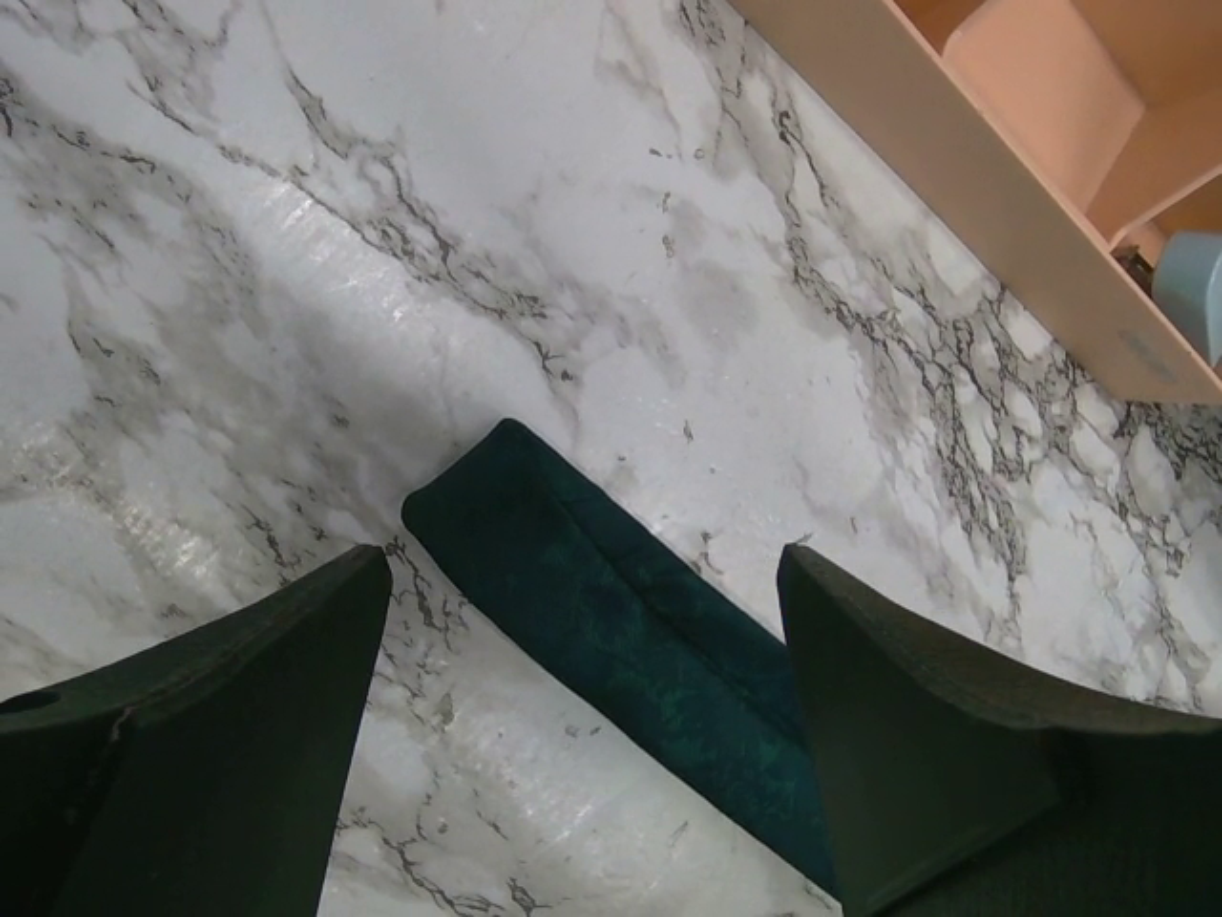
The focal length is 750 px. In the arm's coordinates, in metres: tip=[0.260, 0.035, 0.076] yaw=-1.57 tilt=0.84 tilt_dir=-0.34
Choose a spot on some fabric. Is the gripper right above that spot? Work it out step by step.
Fabric: pixel (541, 549)
Where the gripper would land: (515, 517)
Error right in the picture: about 0.007 m
Error up in the picture: about -0.009 m
Picture right, in the arm's axes = (cos(yaw), sin(yaw)) = (cos(-1.57), sin(-1.57)) = (0.001, -1.000)
Picture up, in the arm's axes = (-sin(yaw), cos(yaw)) = (1.000, 0.001)
Move = error right * picture right + error up * picture up = 0.007 * (0.001, -1.000) + (-0.009) * (1.000, 0.001) = (-0.009, -0.007) m
Goal = tip + move = (0.260, 0.035) + (-0.009, -0.007) = (0.251, 0.028) m
Length of the move = sqrt((-0.009)^2 + (-0.007)^2) = 0.011 m
Lined up (within 0.02 m)? 0.011 < 0.02, so yes
